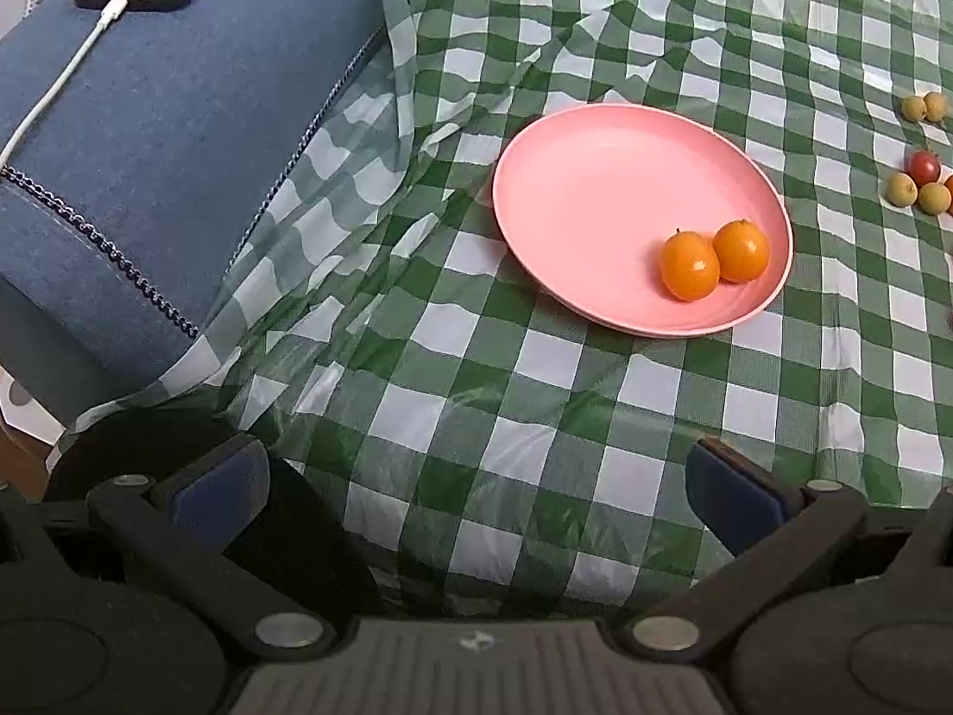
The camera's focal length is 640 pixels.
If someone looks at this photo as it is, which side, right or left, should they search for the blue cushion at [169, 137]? Left.
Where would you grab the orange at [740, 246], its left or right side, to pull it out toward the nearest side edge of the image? Right.
